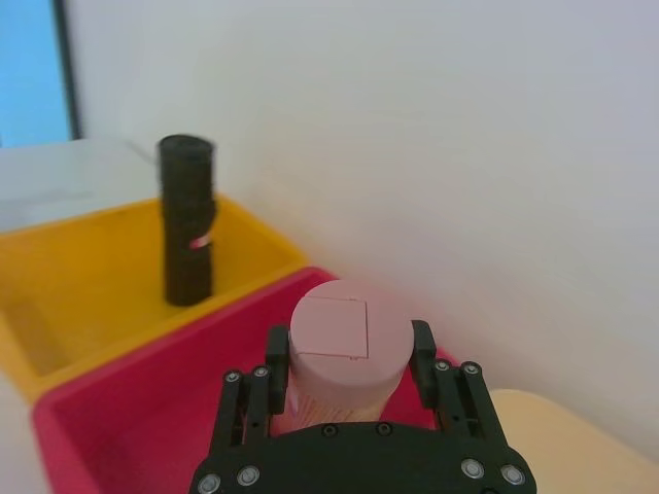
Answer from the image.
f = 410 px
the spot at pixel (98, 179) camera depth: 20.8 in.
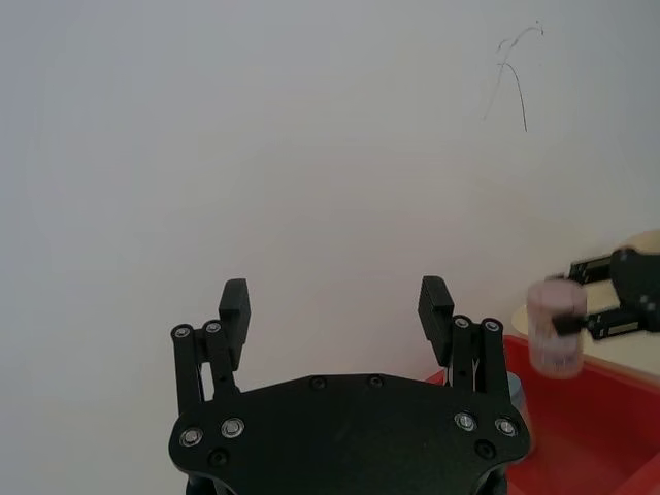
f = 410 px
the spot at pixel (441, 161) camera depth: 21.4 in.
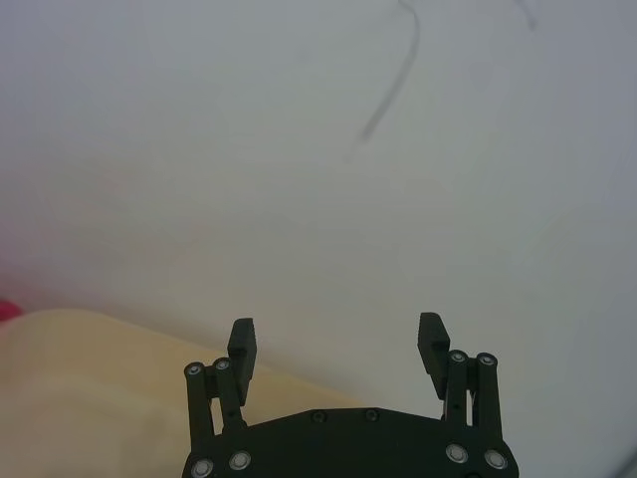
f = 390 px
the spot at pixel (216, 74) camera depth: 9.7 in.
